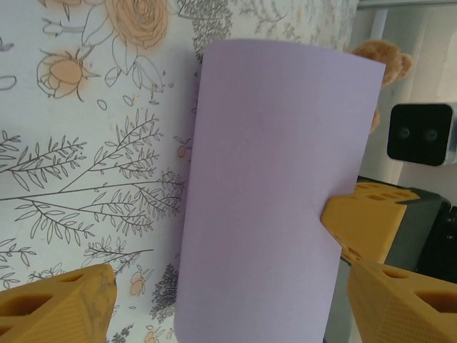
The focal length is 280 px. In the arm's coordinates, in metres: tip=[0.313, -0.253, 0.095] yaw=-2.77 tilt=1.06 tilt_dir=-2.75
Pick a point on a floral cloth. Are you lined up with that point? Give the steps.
Floral cloth: at (98, 74)
Where the gripper would land if it went straight down: (74, 212)
Error right in the image ≈ 0.026 m
Error up in the image ≈ 0.059 m
Image right, in the arm's axes = (cos(yaw), sin(yaw)) = (cos(-2.77), sin(-2.77)) = (-0.932, -0.363)
Image up, in the arm's axes = (-sin(yaw), cos(yaw)) = (0.363, -0.932)
Move = error right * image right + error up * image up = 0.026 * (-0.932, -0.363) + 0.059 * (0.363, -0.932) = (-0.003, -0.064) m
Goal = tip + move = (0.313, -0.253) + (-0.003, -0.064) = (0.310, -0.317) m
Distance to move = sqrt((-0.003)^2 + (-0.064)^2) = 0.064 m
Lined up (within 0.02 m)? 0.064 >= 0.02, so no
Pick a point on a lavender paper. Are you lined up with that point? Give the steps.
Lavender paper: at (286, 108)
Where the gripper would land if it went straight down: (74, 212)
Error right in the image ≈ 0.072 m
Error up in the image ≈ 0.041 m
Image right, in the arm's axes = (cos(yaw), sin(yaw)) = (cos(-2.77), sin(-2.77)) = (-0.932, -0.363)
Image up, in the arm's axes = (-sin(yaw), cos(yaw)) = (0.363, -0.932)
Move = error right * image right + error up * image up = 0.072 * (-0.932, -0.363) + 0.041 * (0.363, -0.932) = (-0.052, -0.064) m
Goal = tip + move = (0.313, -0.253) + (-0.052, -0.064) = (0.261, -0.317) m
Distance to move = sqrt((-0.052)^2 + (-0.064)^2) = 0.082 m
Lined up (within 0.02 m)? 0.082 >= 0.02, so no
